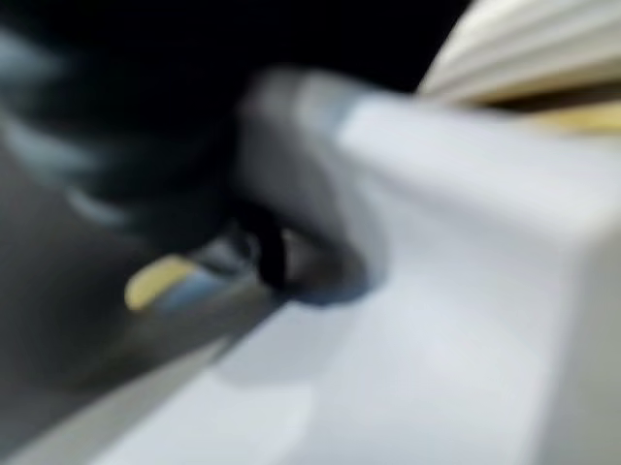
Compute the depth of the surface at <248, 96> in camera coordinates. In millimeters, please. 75 mm.
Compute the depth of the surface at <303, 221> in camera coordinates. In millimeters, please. 91 mm.
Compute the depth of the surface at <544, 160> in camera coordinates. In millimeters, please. 73 mm.
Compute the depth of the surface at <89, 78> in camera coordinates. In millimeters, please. 53 mm.
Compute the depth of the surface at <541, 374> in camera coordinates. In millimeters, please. 85 mm.
